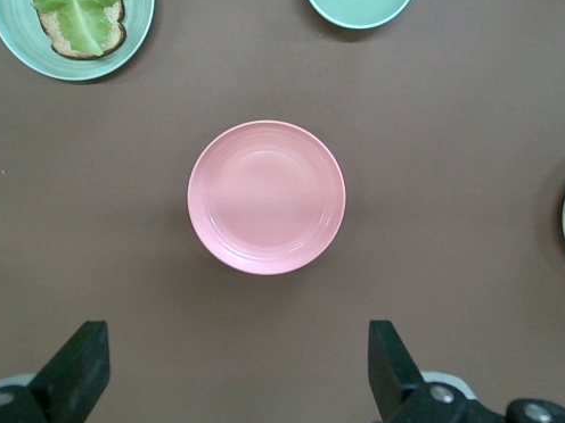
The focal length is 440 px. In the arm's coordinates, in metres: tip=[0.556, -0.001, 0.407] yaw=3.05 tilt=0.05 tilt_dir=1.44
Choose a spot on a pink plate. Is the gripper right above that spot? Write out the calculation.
Pink plate: pixel (265, 184)
Going straight down, the gripper lands at: (260, 167)
Offset right in the picture ≈ 0.006 m
Offset up in the picture ≈ -0.024 m
Picture right, in the arm's axes = (cos(yaw), sin(yaw)) = (cos(3.05), sin(3.05)) = (-0.996, 0.091)
Picture up, in the arm's axes = (-sin(yaw), cos(yaw)) = (-0.091, -0.996)
Move = offset right · picture right + offset up · picture up = 0.006 · (-0.996, 0.091) + (-0.024) · (-0.091, -0.996) = (-0.004, 0.024) m
Goal = tip + move = (0.556, -0.001) + (-0.004, 0.024) = (0.552, 0.023) m
Length of the move = √((-0.004)² + 0.024²) = 0.024 m
Lined up (within 0.02 m)? 0.024 ≥ 0.02, so no
